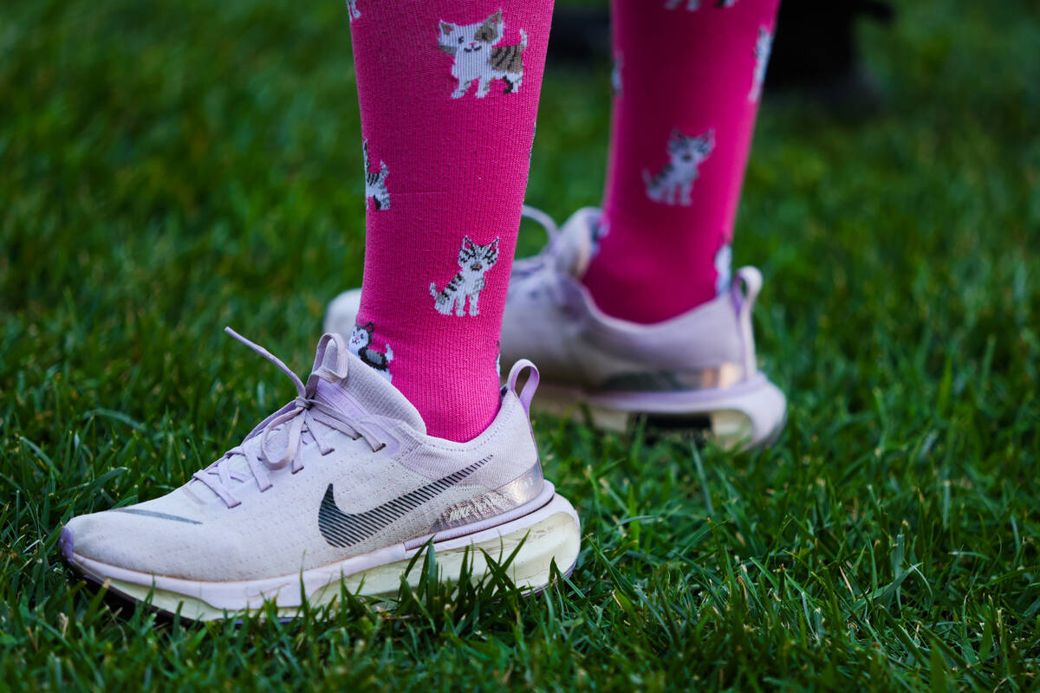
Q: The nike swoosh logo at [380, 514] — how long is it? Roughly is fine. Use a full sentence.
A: The longest side of the nike swoosh logo at [380, 514] is approximately 10 cm.
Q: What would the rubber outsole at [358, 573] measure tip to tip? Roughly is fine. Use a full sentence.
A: The object referred to as the rubber outsole at [358, 573] is roughly 26 cm long.
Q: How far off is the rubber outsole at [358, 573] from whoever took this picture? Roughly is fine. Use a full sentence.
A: The distance from the camera to the rubber outsole at [358, 573] is 77 cm.
